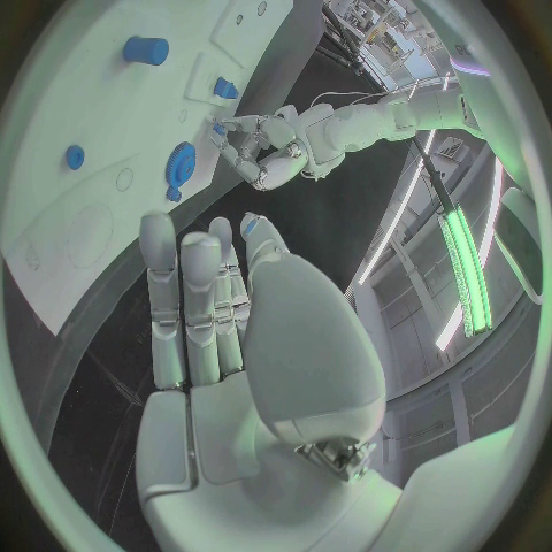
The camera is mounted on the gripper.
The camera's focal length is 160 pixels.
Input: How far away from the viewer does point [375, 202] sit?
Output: 90.3 centimeters.
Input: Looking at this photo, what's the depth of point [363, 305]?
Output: 192.1 centimeters.
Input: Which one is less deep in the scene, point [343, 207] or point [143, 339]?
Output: Point [143, 339].
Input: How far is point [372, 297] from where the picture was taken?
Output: 227.1 centimeters.
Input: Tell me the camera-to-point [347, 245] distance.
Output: 105.6 centimeters.
